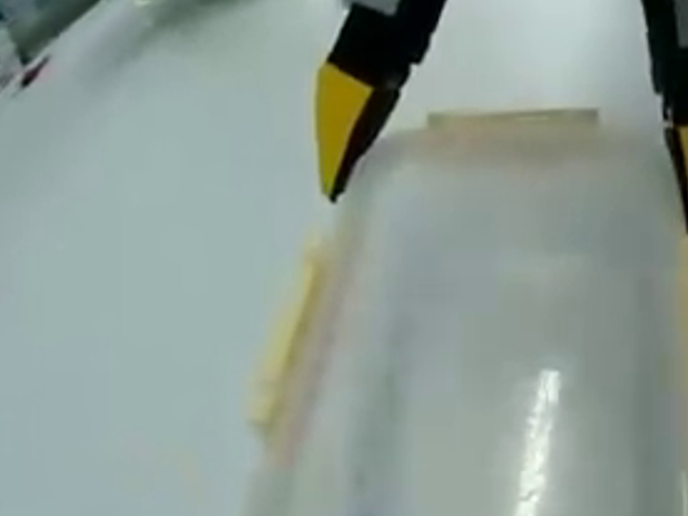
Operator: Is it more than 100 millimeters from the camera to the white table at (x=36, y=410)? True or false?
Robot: True.
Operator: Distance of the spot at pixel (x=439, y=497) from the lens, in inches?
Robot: The range from the camera to the spot at pixel (x=439, y=497) is 7 inches.
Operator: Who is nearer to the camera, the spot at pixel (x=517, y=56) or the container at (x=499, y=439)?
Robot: Looking at the spot at pixel (x=517, y=56) and the container at (x=499, y=439), what sits nearer the lens is the container at (x=499, y=439).
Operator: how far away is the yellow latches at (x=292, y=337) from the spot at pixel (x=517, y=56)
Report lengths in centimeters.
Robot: Measured in 3D, the distance from the spot at pixel (x=517, y=56) to the yellow latches at (x=292, y=337) is 26 centimeters.
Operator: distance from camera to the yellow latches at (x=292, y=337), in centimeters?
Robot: In this image, the depth of the yellow latches at (x=292, y=337) is roughly 21 centimeters.
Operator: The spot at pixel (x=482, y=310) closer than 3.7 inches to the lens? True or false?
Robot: False.
